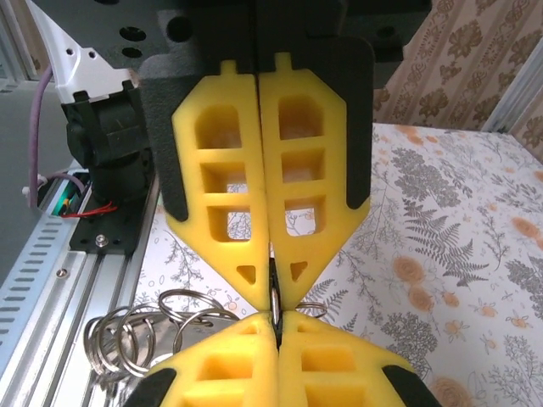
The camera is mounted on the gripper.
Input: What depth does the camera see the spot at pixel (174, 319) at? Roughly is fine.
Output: roughly 30 centimeters
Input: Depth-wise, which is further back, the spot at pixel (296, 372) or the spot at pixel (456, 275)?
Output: the spot at pixel (456, 275)
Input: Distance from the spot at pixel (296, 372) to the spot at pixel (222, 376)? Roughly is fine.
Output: roughly 2 centimeters
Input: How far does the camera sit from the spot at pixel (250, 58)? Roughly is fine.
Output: roughly 7 centimeters
